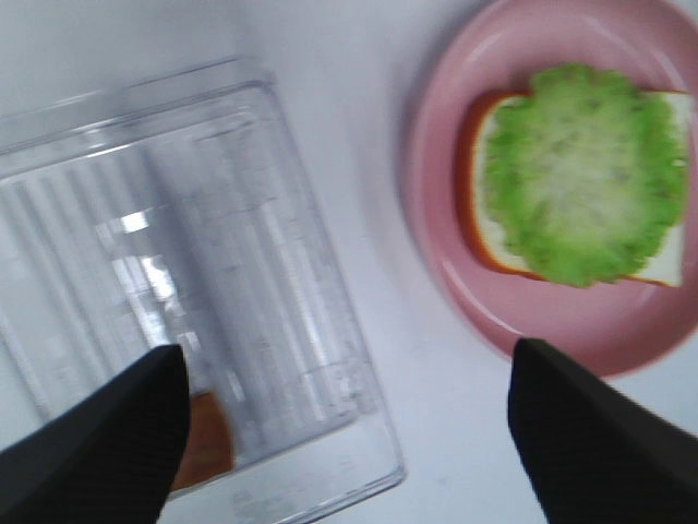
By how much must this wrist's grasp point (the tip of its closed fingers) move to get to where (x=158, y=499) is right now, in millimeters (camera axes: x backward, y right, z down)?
(17, -36, 18)

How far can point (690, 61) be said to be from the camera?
29.6 cm

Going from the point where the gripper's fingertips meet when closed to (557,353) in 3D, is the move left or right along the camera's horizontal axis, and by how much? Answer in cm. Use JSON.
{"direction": "right", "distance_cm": 4.3}

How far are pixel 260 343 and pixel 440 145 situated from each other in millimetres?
137

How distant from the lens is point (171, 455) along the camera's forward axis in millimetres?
109

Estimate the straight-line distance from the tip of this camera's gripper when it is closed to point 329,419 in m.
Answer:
0.181

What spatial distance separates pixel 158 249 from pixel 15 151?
7.2cm

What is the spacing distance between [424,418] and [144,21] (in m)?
0.247

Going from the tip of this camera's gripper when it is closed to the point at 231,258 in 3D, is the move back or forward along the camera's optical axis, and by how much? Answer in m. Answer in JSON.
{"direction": "forward", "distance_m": 0.144}

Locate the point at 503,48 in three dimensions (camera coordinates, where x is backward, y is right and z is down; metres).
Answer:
(-0.282, 0.081, -0.098)

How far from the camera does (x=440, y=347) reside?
0.302m

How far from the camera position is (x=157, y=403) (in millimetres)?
102

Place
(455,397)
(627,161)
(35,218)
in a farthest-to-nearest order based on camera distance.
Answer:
(455,397) > (627,161) > (35,218)

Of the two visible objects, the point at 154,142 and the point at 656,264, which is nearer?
the point at 154,142

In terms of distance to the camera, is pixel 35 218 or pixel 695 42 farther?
pixel 695 42

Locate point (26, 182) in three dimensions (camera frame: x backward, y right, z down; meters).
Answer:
(-0.237, -0.140, -0.024)

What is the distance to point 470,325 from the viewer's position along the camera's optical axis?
282 mm

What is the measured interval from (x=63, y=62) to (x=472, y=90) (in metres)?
0.193

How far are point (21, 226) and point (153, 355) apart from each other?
0.553ft

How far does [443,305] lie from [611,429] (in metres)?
0.219

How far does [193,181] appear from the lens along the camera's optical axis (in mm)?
255

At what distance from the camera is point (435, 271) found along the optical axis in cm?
27.2

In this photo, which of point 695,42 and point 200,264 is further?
point 695,42

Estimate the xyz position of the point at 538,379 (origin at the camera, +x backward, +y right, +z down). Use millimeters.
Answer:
(-105, 37, 27)

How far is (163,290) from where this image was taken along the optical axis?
0.258 meters

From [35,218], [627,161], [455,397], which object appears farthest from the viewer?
[455,397]

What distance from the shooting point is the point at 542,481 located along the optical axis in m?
0.105
